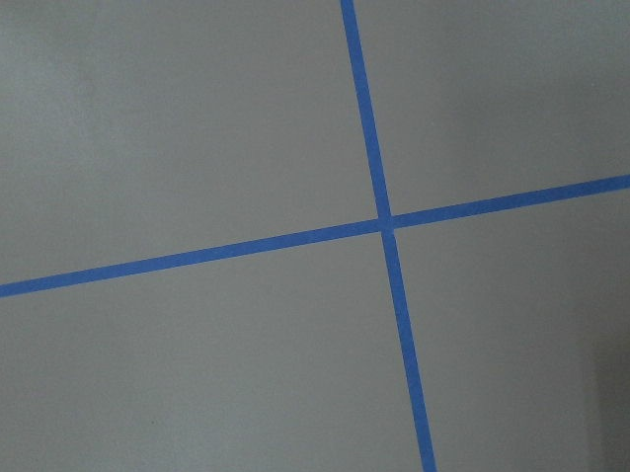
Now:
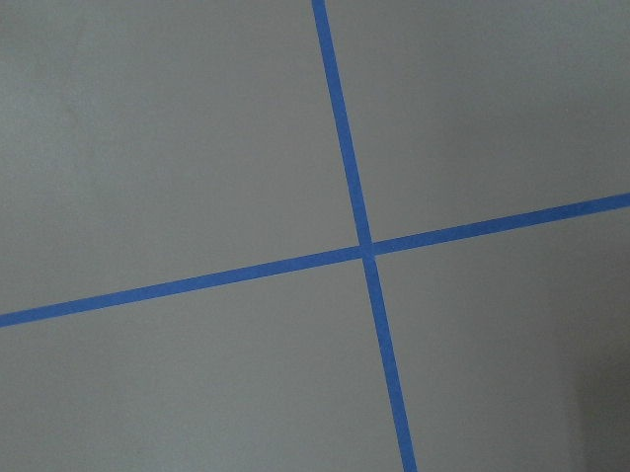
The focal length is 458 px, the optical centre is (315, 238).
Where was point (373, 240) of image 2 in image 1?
[392, 213]
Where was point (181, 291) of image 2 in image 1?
[197, 262]
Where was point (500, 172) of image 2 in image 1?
[521, 147]
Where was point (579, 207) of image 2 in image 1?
[600, 184]
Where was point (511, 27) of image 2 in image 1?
[536, 1]
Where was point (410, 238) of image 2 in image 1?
[429, 212]
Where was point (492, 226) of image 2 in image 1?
[512, 202]
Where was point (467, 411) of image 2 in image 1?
[483, 387]
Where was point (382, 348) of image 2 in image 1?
[399, 322]
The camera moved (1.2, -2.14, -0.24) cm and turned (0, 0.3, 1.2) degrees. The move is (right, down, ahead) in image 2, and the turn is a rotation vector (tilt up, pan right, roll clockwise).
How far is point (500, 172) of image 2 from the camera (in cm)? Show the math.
Same point in image 1: (521, 147)
Lens distortion: small
With the camera's turn undone = (521, 147) rotated by (0, -0.3, -1.2) degrees = (516, 143)
Shift in y = 143 − 172 = -29 px
Pixels from centre = 143 − 238 = -95 px
Depth = (focal length × move down − pixels from centre × move ahead) ÷ shift = (458 × (-2.14) − (-95) × (-0.24)) ÷ (-29) = (-980.12 − 22.8) ÷ (-29) = -1002.92 ÷ (-29) = 34.6 cm
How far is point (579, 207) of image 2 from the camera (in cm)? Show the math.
Same point in image 1: (600, 184)
Lens distortion: small
With the camera's turn undone = (600, 184) rotated by (0, -0.3, -1.2) degrees = (595, 178)
Shift in y = 178 − 207 = -29 px
Pixels from centre = 178 − 238 = -60 px
Depth = (focal length × move down − pixels from centre × move ahead) ÷ shift = (458 × (-2.14) − (-60) × (-0.24)) ÷ (-29) = (-980.12 − 14.4) ÷ (-29) = -994.52 ÷ (-29) = 34.3 cm
